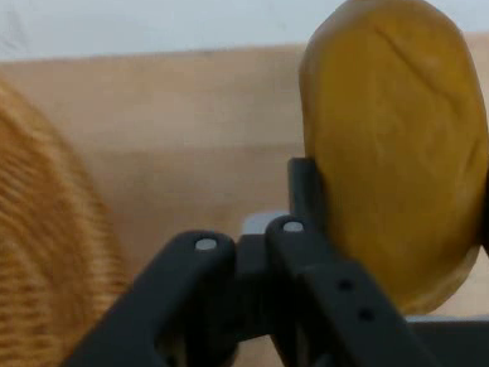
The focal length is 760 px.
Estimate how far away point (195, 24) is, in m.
0.348
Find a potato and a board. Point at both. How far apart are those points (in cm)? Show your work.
Potato: at (397, 145), depth ≈ 18.1 cm
Board: at (174, 136), depth ≈ 32.8 cm
Gap in the image plane ≈ 7.3 cm
Depth gap = 32.8 − 18.1 = 14.7 cm
Straight-line distance = √(gap in the image plane² + depth gap²) = √(7.3² + 14.7²) = 16.4 cm
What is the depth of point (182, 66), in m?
0.338
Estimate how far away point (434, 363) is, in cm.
9.7
